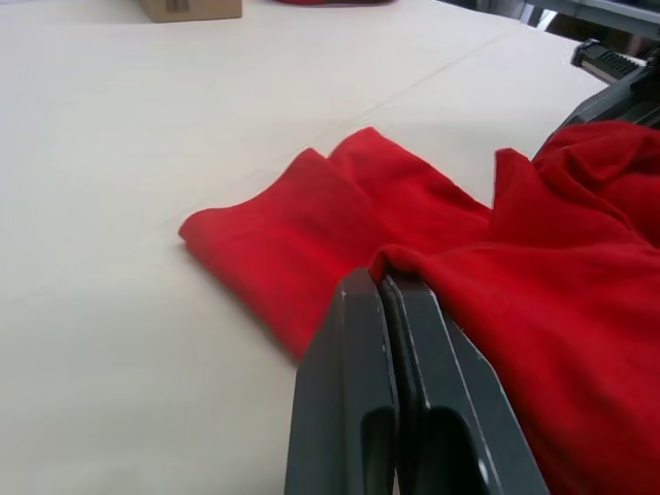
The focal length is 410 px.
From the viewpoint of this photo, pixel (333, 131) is 26.9 centimetres away.
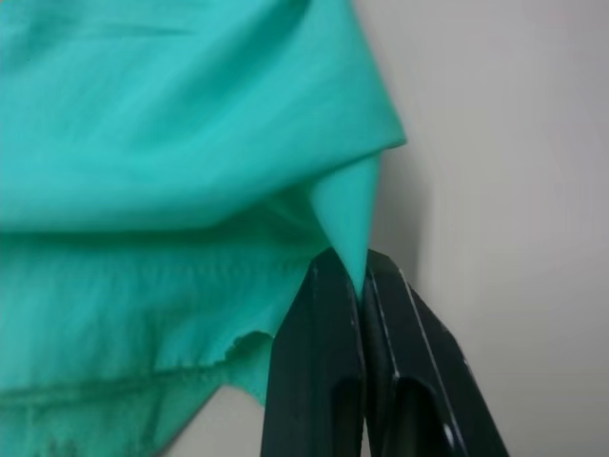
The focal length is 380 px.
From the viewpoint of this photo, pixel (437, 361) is 6.0 centimetres away.
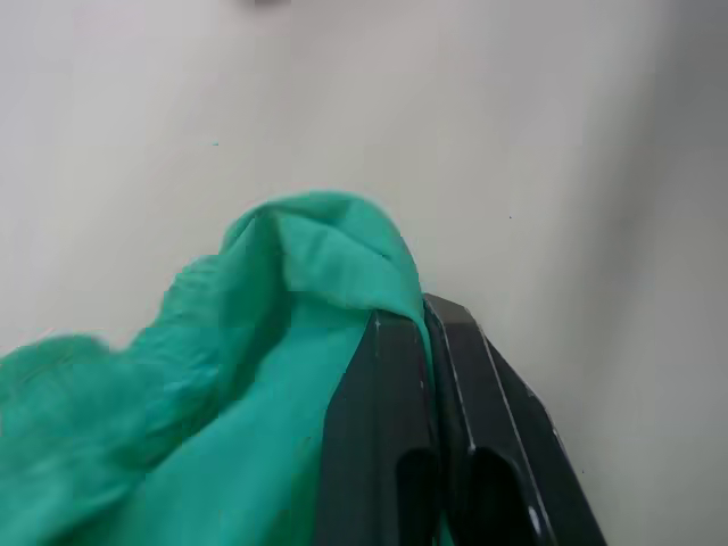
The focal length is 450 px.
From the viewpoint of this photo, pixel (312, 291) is 9.9 centimetres away.
